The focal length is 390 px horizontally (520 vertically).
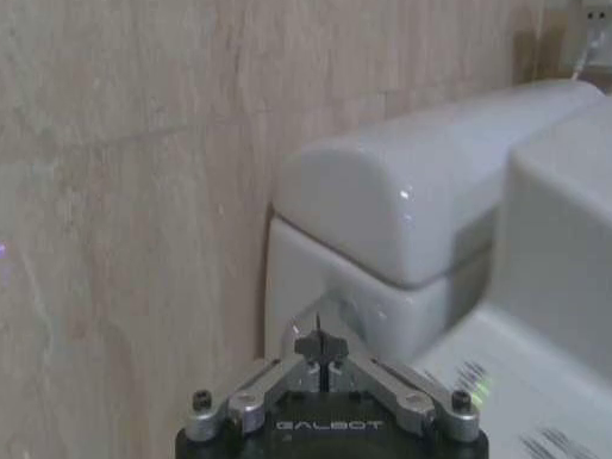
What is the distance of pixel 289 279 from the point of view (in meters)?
0.341

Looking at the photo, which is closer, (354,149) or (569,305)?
(569,305)

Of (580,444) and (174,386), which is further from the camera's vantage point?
(174,386)

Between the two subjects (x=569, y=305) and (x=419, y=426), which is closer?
(x=419, y=426)

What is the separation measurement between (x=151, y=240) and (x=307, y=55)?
0.675ft

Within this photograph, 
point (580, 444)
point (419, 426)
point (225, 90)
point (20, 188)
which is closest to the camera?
point (419, 426)

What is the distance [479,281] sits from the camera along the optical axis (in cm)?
29.6

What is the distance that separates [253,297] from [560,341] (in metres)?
0.266

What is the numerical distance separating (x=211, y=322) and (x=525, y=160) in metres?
0.279

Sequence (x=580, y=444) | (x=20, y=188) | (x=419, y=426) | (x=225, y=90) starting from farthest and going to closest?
(x=225, y=90) → (x=20, y=188) → (x=580, y=444) → (x=419, y=426)

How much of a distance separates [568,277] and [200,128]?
28.0cm

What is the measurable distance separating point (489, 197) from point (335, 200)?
4.65 inches

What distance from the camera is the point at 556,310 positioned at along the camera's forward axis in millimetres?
207

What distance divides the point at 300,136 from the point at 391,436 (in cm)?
30.4

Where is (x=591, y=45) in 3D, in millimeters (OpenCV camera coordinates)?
(498, -240, 669)

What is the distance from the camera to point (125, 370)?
326 millimetres

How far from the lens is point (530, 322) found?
22.0 cm

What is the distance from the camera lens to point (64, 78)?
0.882 feet

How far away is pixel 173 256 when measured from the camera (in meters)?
0.337

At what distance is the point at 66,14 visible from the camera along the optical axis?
0.264m

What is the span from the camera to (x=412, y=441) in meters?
0.124

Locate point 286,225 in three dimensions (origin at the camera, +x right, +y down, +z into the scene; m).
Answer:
(-0.018, -0.002, 0.339)

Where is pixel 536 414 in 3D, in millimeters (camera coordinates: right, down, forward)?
(111, 67, 186)
